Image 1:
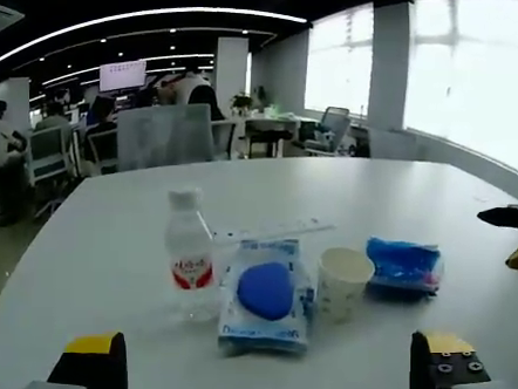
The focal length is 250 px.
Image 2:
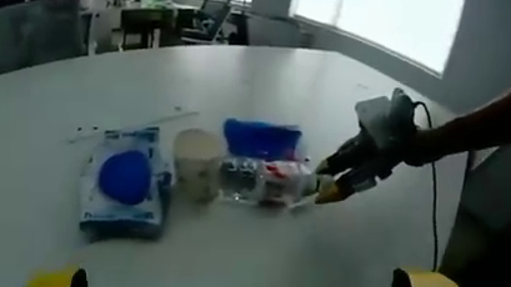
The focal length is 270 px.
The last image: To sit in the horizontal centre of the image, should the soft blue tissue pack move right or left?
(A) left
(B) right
B
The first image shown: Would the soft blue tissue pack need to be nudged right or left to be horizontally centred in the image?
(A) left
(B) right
A
